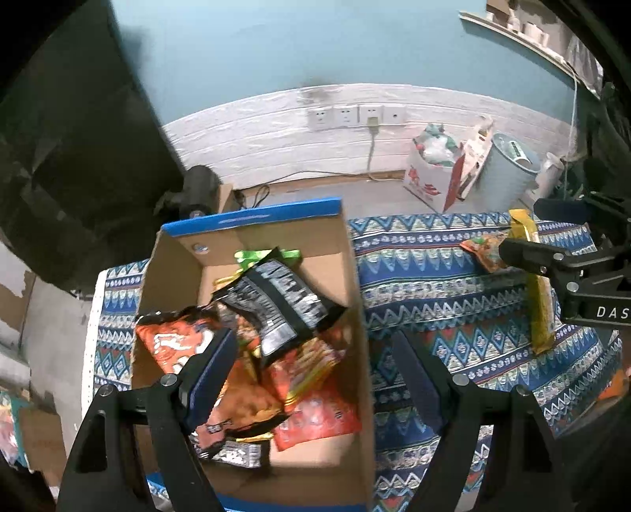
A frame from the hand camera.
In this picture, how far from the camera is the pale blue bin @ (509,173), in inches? 24
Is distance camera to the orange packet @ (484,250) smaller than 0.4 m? Yes
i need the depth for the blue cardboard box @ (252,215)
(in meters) 0.26
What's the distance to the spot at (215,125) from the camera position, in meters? 0.67
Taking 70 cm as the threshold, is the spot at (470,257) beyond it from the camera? No
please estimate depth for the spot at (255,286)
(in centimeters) 22
